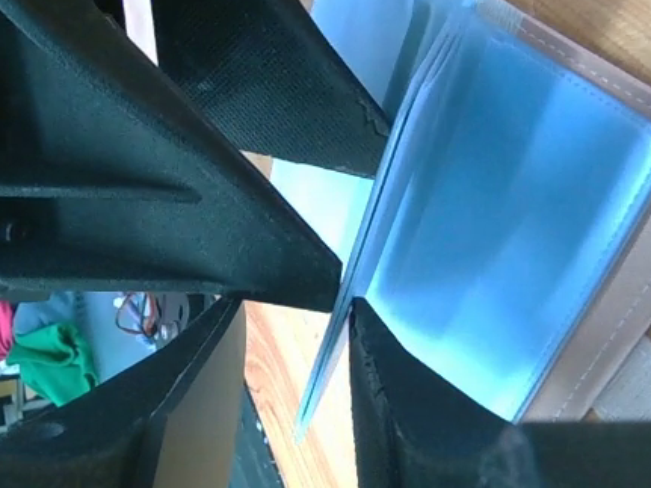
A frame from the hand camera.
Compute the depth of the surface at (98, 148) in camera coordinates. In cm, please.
Roughly 13.0 cm from the viewpoint.
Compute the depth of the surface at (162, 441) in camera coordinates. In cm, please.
Roughly 7.2 cm from the viewpoint.
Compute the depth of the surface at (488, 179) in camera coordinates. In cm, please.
Roughly 15.3 cm from the viewpoint.
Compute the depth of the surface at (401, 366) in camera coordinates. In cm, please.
Roughly 9.9 cm from the viewpoint.
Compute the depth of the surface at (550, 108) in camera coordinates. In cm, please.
Roughly 13.5 cm from the viewpoint.
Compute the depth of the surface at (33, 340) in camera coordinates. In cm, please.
Roughly 76.6 cm from the viewpoint.
